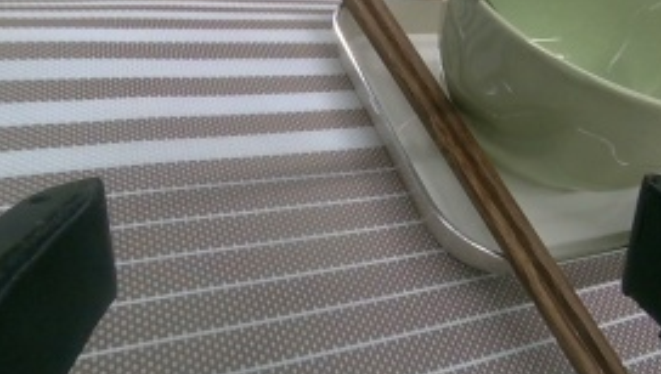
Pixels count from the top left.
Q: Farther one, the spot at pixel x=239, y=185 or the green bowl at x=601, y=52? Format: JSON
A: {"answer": "green bowl at x=601, y=52"}
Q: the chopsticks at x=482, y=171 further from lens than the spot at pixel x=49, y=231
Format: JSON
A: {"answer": true}
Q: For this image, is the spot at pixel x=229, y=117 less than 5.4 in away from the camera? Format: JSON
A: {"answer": false}
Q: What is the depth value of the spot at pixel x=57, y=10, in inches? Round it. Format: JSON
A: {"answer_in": 9}
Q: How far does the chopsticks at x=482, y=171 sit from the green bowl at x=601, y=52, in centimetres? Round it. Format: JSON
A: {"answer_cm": 11}
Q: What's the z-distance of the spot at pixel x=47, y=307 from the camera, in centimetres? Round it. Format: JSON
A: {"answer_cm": 7}
